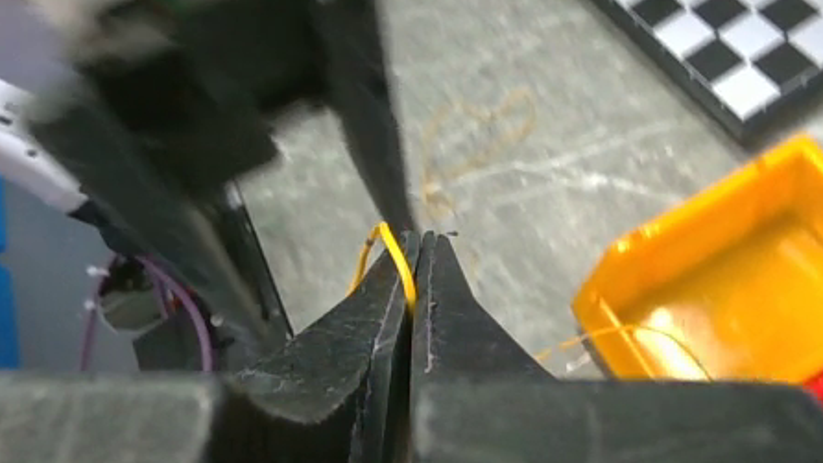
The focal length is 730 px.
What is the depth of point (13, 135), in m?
0.462
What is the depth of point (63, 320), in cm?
63.2
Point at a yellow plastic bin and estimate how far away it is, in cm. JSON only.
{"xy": [772, 275], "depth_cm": 48.4}
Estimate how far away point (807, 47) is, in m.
0.543
